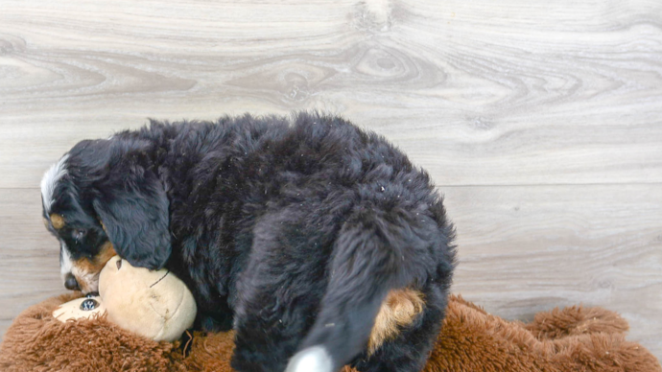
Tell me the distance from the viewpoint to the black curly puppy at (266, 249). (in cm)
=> About 81.3 centimetres
